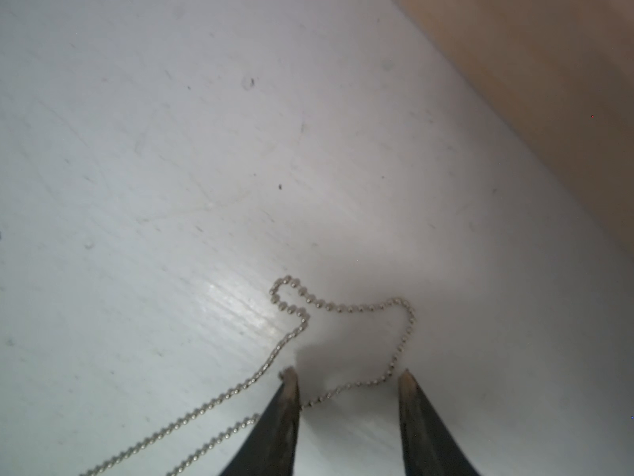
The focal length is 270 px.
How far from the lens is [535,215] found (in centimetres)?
8.3

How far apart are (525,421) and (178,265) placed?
136mm

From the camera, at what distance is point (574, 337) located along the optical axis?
86 mm

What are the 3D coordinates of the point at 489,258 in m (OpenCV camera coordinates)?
(0.060, 0.007, 0.086)

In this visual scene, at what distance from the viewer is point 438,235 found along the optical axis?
0.088 meters

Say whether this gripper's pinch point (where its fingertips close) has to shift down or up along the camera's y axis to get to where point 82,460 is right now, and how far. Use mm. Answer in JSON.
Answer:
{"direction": "down", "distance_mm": 28}

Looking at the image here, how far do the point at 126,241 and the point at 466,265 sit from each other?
0.118m

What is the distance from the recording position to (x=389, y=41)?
0.083 meters

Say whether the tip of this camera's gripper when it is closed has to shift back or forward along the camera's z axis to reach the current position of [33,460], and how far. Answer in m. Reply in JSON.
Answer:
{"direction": "forward", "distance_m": 0.019}

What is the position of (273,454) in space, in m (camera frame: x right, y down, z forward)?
(-0.010, 0.049, 0.067)

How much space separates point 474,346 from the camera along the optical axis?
90 millimetres

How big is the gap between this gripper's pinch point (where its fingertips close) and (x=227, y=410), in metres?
0.045

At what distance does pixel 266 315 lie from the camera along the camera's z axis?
0.098 meters

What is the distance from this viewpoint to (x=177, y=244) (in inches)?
3.84

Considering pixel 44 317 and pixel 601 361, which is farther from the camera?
pixel 44 317

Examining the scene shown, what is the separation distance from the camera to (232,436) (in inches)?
4.11

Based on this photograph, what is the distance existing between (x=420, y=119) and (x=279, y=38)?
2.02 inches

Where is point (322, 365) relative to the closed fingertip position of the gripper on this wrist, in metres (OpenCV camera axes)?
(-0.009, -0.007, 0.003)

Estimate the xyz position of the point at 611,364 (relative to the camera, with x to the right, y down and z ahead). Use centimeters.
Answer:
(10.6, 4.3, 8.5)

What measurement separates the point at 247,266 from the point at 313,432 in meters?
0.063

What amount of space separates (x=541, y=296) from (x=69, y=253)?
0.165 m

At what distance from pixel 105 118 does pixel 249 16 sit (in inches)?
2.22

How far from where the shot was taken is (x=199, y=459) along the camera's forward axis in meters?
0.107
